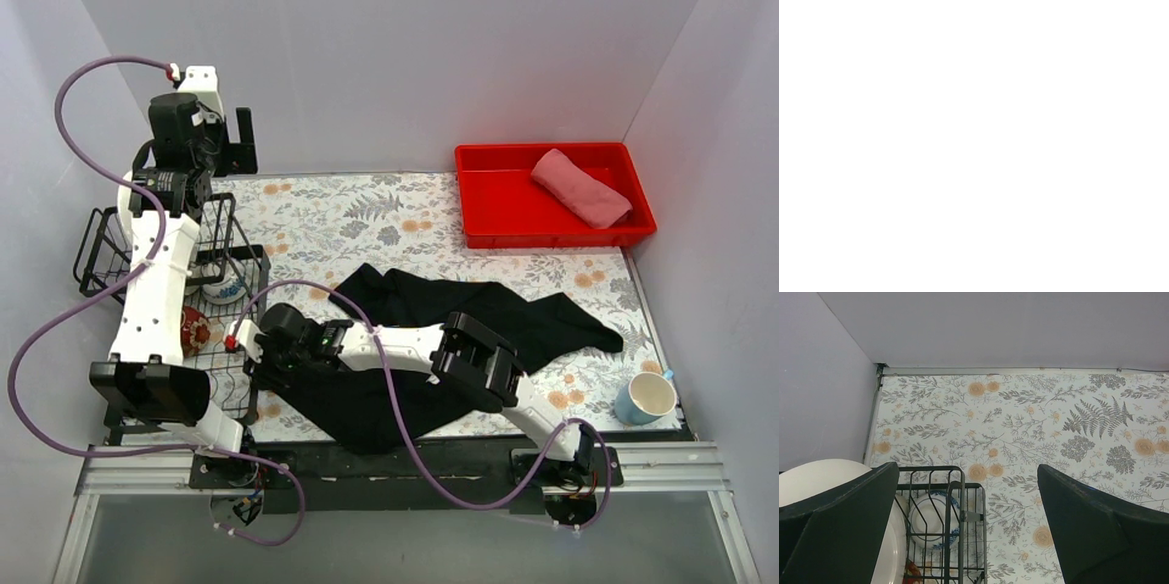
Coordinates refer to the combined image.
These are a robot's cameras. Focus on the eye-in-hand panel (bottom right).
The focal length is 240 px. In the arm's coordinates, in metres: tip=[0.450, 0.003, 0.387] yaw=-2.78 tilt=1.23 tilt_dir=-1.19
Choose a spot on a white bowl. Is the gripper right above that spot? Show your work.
White bowl: at (926, 520)
Going straight down, the gripper lands at: (978, 509)
Offset right in the picture ≈ -0.093 m
Offset up in the picture ≈ -0.023 m
Picture right, in the arm's axes = (cos(yaw), sin(yaw)) = (cos(-2.78), sin(-2.78)) = (-0.935, -0.354)
Picture up, in the arm's axes = (-sin(yaw), cos(yaw)) = (0.354, -0.935)
Move = offset right × picture right + offset up × picture up = -0.093 × (-0.935, -0.354) + (-0.023) × (0.354, -0.935) = (0.079, 0.054) m
New position = tip + move = (0.450, 0.003) + (0.079, 0.054) = (0.529, 0.057) m
Distance to move = √(0.079² + 0.054²) = 0.096 m
Lined up (within 0.02 m)? 0.096 ≥ 0.02, so no
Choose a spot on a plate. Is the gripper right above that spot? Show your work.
Plate: at (815, 481)
Going straight down, the gripper lands at: (978, 509)
Offset right in the picture ≈ -0.137 m
Offset up in the picture ≈ 0.003 m
Picture right, in the arm's axes = (cos(yaw), sin(yaw)) = (cos(-2.78), sin(-2.78)) = (-0.935, -0.354)
Picture up, in the arm's axes = (-sin(yaw), cos(yaw)) = (0.354, -0.935)
Move = offset right × picture right + offset up × picture up = -0.137 × (-0.935, -0.354) + 0.003 × (0.354, -0.935) = (0.129, 0.046) m
New position = tip + move = (0.450, 0.003) + (0.129, 0.046) = (0.579, 0.049) m
Distance to move = √(0.129² + 0.046²) = 0.137 m
Lined up (within 0.02 m)? 0.137 ≥ 0.02, so no
